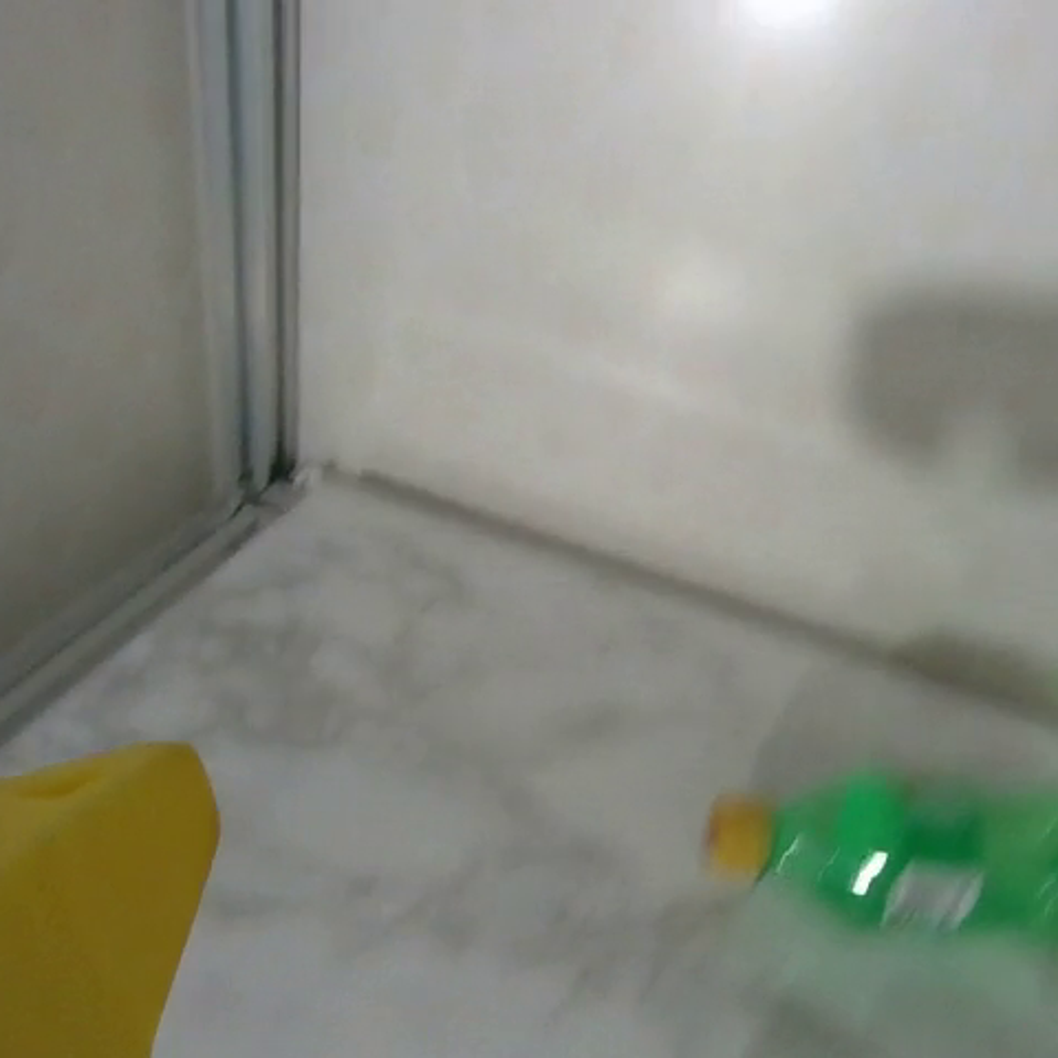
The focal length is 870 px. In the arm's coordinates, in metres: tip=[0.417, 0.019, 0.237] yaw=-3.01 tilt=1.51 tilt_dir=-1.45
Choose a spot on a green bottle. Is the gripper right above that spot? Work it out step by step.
Green bottle: at (915, 858)
Where the gripper would land: below the picture
Offset right in the picture: about 0.139 m
Offset up in the picture: about 0.134 m
Picture right, in the arm's axes = (cos(yaw), sin(yaw)) = (cos(-3.01), sin(-3.01)) = (-0.991, -0.131)
Picture up, in the arm's axes = (-sin(yaw), cos(yaw)) = (0.131, -0.991)
Move = offset right * picture right + offset up * picture up = 0.139 * (-0.991, -0.131) + 0.134 * (0.131, -0.991) = (-0.120, -0.151) m
Goal = tip + move = (0.417, 0.019) + (-0.120, -0.151) = (0.297, -0.132) m
Length of the move = sqrt((-0.120)^2 + (-0.151)^2) = 0.193 m
Lined up (within 0.02 m)? 0.193 >= 0.02, so no
